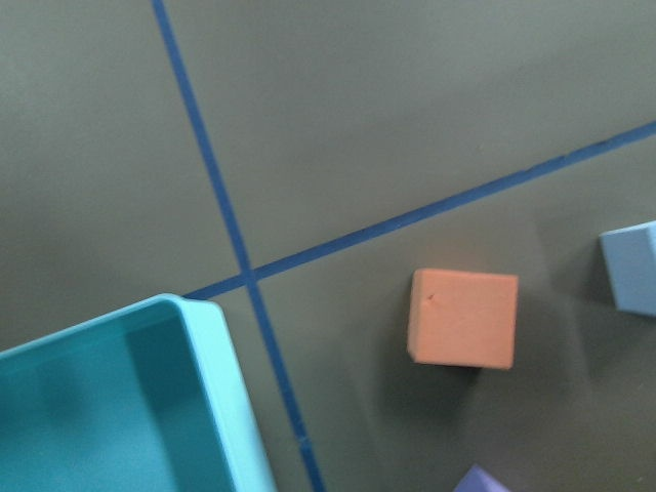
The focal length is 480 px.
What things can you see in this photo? Three blocks, a teal container and blue lines on a grey surface
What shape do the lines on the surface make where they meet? A cross
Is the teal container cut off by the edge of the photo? Yes, the teal container runs out of the frame.
Compute the depth of the orange cube located at 463,316 in camera coordinates. A rough figure will do. Tell me briefly. 318 mm.
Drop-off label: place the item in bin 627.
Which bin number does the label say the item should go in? Bin 627
